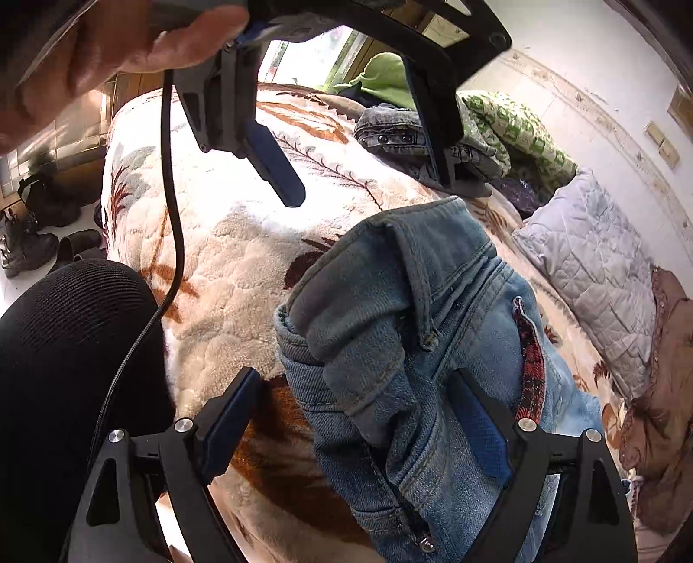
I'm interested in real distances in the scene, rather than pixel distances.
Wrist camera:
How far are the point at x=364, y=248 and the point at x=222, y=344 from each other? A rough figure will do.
80 mm
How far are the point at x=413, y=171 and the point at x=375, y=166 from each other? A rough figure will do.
103 mm
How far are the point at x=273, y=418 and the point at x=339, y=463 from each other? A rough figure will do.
36 mm
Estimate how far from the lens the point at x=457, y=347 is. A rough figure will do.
115 mm
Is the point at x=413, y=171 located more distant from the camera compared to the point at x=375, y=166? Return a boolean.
True
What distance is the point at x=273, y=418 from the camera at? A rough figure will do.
107 mm
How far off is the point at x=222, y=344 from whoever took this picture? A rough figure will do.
117 mm
